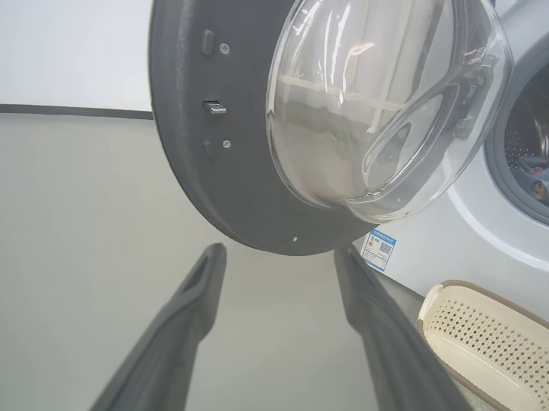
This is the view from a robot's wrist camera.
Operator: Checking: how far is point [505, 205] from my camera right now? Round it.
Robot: 49 centimetres.
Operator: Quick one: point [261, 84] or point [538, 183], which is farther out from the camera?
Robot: Point [538, 183].
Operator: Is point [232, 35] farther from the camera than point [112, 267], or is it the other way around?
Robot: Point [112, 267].
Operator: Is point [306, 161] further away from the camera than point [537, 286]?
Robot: No.
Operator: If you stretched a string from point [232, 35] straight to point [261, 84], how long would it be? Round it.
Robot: 4 centimetres.
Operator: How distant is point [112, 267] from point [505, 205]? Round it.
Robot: 87 centimetres.
